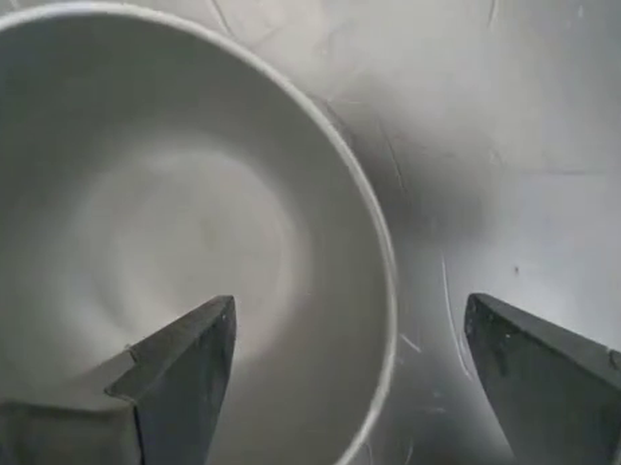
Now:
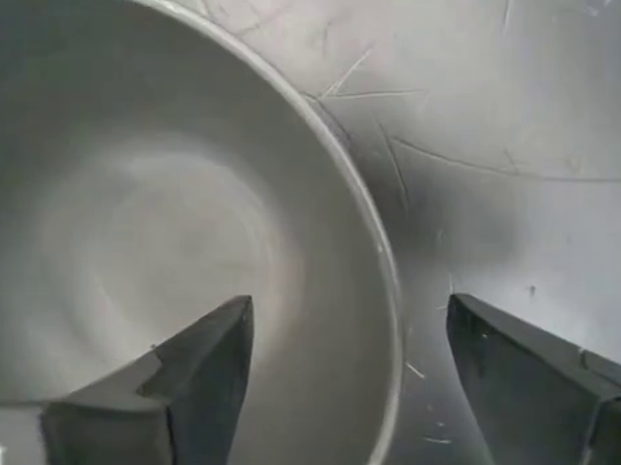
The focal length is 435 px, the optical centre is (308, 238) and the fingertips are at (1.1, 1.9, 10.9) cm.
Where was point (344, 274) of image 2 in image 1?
[349, 256]
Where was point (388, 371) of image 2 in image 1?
[382, 349]
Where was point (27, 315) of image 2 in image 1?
[70, 298]
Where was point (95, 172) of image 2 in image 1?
[127, 168]
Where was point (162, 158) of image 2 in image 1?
[186, 156]
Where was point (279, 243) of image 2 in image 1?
[291, 231]
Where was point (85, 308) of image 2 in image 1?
[116, 292]
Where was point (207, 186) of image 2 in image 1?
[226, 181]
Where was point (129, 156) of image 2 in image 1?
[157, 153]
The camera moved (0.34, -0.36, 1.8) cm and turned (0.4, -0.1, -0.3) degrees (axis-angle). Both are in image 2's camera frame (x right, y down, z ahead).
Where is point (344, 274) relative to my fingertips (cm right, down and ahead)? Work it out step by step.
Match in image 1: (349, 256)
Lens distortion: small
Without the rotation = (349, 256) rotated by (-0.4, 0.1, 0.3) degrees = (350, 259)
Parallax in y = 259 - 274 = -15 px
Pixels from centre = 259 - 238 = 21 px
Depth = (focal length × move down - pixels from centre × move ahead) / parallax = (435 × (-0.36) - 21 × 1.8) / (-15) = (-156.6 - 37.8) / (-15) = -194.4 / (-15) = 13.0 cm
Right of the camera = (x - centre x) × depth / focal length = (344 - 308) × 13.0 / 435 = 1.1 cm
Down from the camera = (y - centre y) × depth / focal length = (274 - 238) × 13.0 / 435 = 1.1 cm
From the fingertips = (right, down, depth) - fingertips = (1.1, 1.1, 13.0) - (1.1, 1.9, 10.9) = (0.0, -0.8, 2.1) cm
Would the fingertips close on that exact spot? no
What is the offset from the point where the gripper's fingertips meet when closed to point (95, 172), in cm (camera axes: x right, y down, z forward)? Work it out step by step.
Match in image 1: (127, 168)
Lens distortion: small
Without the rotation = (127, 168) rotated by (-0.4, 0.1, 0.3) degrees = (128, 170)
Parallax in x = 128 - 95 = 33 px
Pixels from centre = 128 - 308 = -180 px
Depth = (focal length × move right - pixels from centre × move ahead) / parallax = (435 × 0.34 - (-180) × 1.8) / 33 = (147.9 - (-324)) / 33 = 471.9 / 33 = 14.3 cm
Right of the camera = (x - centre x) × depth / focal length = (95 - 308) × 14.3 / 435 = -7.0 cm
Down from the camera = (y - centre y) × depth / focal length = (172 - 238) × 14.3 / 435 = -2.2 cm
From the fingertips = (right, down, depth) - fingertips = (-7.0, -2.2, 14.3) - (1.1, 1.9, 10.9) = (-8.1, -4.1, 3.4) cm
Would the fingertips close on that exact spot? no
